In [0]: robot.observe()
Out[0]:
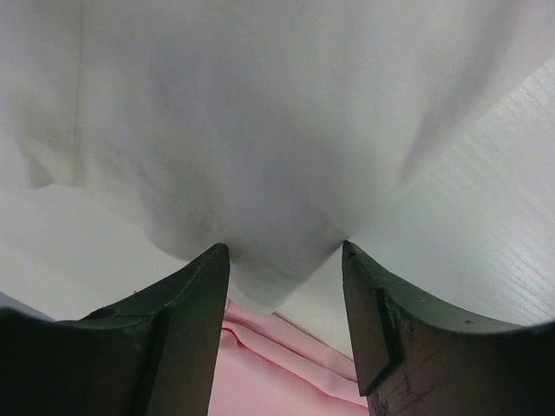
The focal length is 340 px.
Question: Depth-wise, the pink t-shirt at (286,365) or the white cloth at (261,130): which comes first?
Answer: white cloth

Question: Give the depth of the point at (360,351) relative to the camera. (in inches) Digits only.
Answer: 4.4

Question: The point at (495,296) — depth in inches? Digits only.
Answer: 6.0

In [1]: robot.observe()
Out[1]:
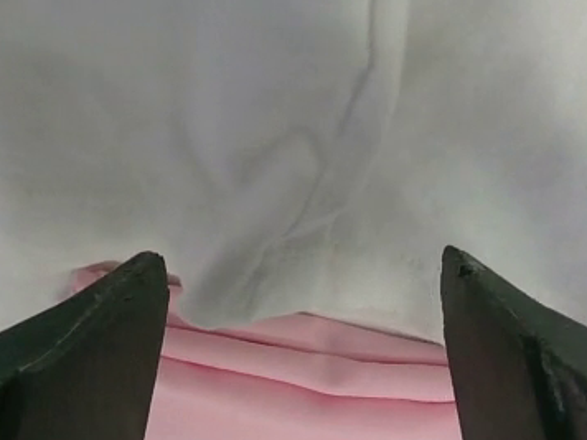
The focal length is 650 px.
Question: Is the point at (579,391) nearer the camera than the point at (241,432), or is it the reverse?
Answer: point at (579,391)

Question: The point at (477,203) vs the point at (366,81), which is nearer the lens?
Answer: point at (366,81)

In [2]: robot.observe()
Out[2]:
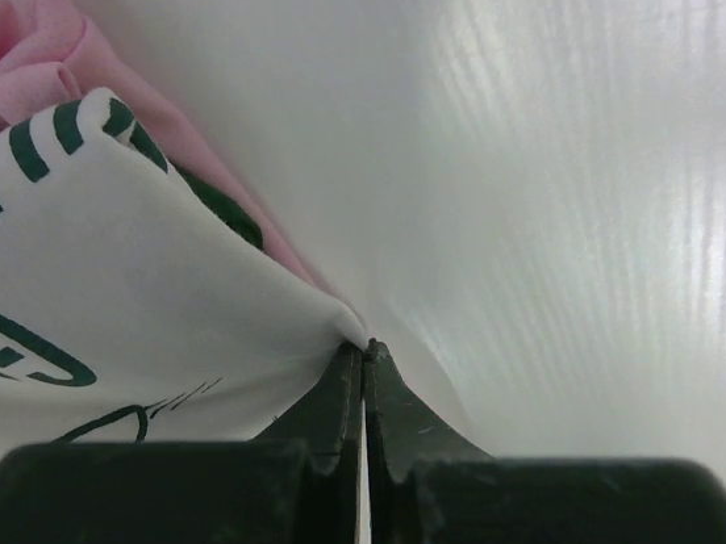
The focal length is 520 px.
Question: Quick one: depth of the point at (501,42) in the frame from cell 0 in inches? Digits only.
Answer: 3.6

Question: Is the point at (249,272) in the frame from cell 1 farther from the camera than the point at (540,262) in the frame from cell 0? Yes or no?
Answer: Yes.

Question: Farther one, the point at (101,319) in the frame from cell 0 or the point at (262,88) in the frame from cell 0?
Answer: point at (262,88) in the frame from cell 0

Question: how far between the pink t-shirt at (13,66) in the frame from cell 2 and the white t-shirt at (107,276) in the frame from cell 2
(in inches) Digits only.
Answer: 1.7

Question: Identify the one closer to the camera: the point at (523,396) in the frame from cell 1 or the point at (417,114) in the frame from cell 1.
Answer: point at (523,396) in the frame from cell 1

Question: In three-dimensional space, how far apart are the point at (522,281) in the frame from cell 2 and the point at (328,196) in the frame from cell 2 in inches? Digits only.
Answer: 2.3

